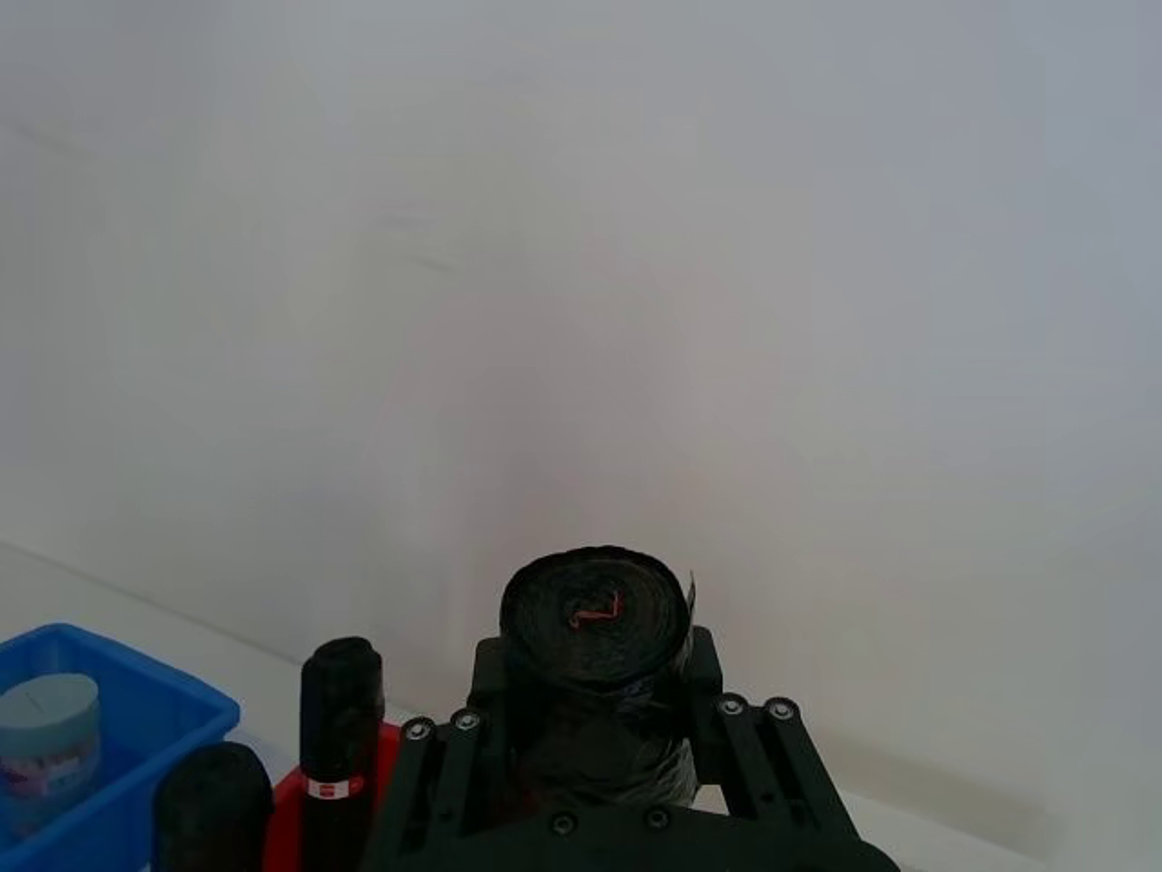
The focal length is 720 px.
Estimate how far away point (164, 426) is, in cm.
59.4
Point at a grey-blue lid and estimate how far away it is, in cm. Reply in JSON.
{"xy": [49, 713], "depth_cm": 39.8}
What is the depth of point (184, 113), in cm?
51.8
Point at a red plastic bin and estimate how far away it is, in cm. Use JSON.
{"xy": [293, 785], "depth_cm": 38.9}
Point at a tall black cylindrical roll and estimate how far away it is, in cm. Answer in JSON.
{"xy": [340, 707], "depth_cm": 35.1}
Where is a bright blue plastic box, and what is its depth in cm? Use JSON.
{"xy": [158, 713], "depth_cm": 45.9}
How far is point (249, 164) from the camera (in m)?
0.51
